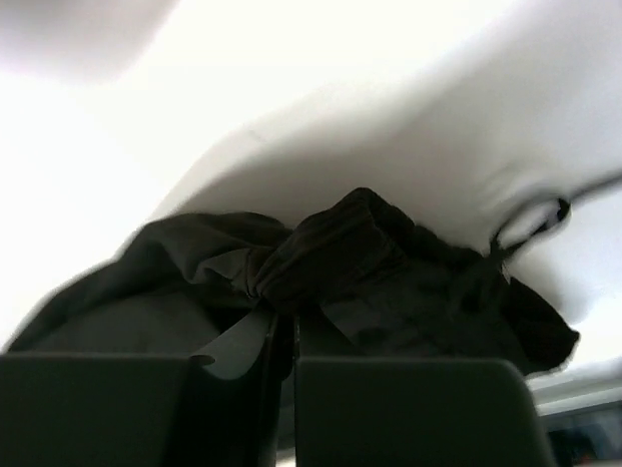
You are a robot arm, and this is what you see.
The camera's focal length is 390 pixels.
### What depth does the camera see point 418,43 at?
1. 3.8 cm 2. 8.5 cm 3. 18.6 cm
3. 18.6 cm

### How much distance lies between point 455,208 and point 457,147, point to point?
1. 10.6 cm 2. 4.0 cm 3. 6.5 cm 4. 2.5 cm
2. 4.0 cm

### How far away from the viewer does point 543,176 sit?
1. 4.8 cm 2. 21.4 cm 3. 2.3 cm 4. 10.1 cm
2. 21.4 cm

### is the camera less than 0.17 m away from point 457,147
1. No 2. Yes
1. No

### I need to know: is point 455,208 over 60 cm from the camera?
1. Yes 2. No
2. No

